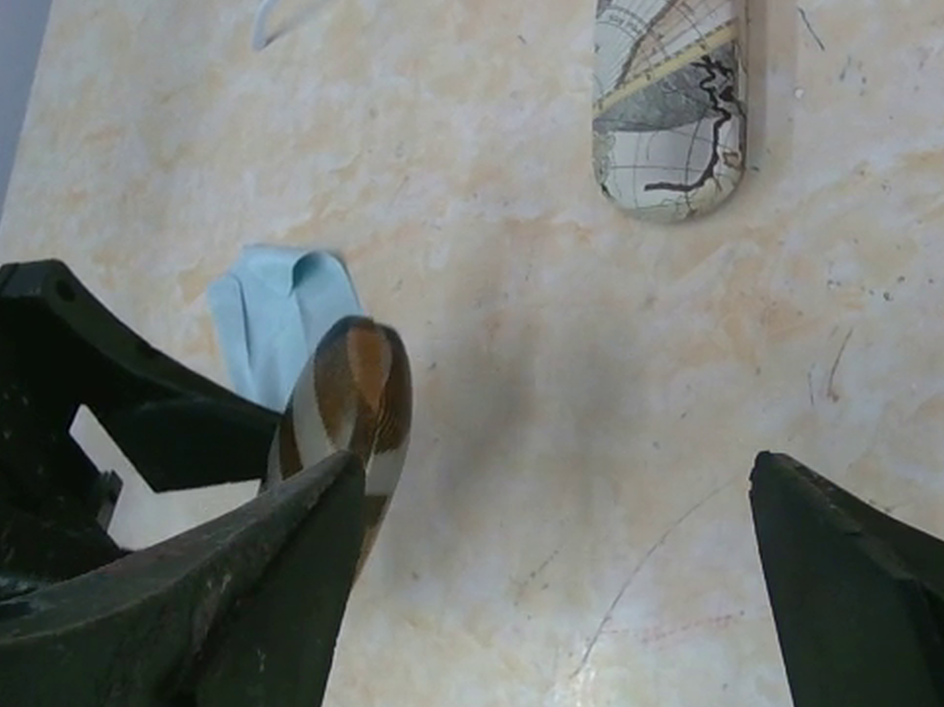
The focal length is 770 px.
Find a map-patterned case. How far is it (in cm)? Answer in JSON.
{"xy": [671, 12], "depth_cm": 30.3}
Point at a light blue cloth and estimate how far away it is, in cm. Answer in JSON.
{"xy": [280, 297], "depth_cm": 45.5}
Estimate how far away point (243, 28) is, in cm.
53.7
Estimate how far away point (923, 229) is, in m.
0.274
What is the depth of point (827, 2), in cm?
31.0
